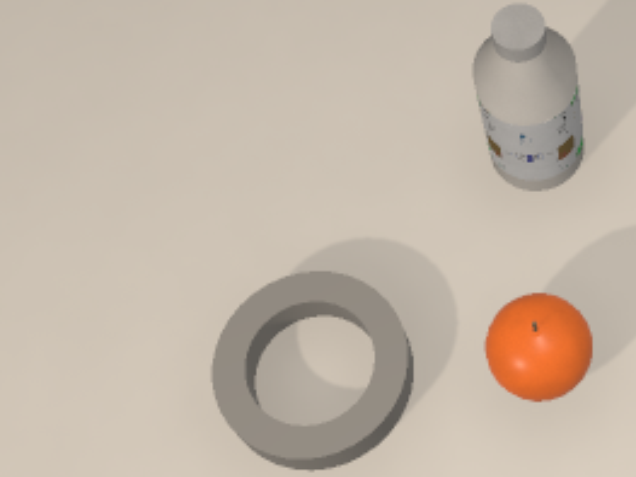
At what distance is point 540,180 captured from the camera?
2.922ft

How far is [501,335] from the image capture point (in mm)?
815

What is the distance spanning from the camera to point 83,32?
1.022m

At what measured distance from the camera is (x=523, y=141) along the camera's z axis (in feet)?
2.775
